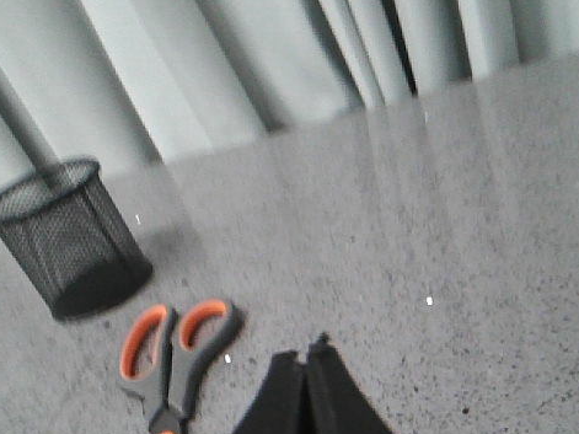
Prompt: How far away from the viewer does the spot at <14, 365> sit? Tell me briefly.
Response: Seen from the camera, the spot at <14, 365> lies at a depth of 42.7cm.

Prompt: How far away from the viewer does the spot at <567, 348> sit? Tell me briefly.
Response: Seen from the camera, the spot at <567, 348> lies at a depth of 27.6cm.

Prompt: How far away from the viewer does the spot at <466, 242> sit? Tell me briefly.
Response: Seen from the camera, the spot at <466, 242> lies at a depth of 37.3cm.

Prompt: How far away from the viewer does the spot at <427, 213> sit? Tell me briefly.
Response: Seen from the camera, the spot at <427, 213> lies at a depth of 41.9cm.

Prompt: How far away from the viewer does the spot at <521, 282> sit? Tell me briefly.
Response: Seen from the camera, the spot at <521, 282> lies at a depth of 32.5cm.

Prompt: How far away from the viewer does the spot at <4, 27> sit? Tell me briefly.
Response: Seen from the camera, the spot at <4, 27> lies at a depth of 64.6cm.

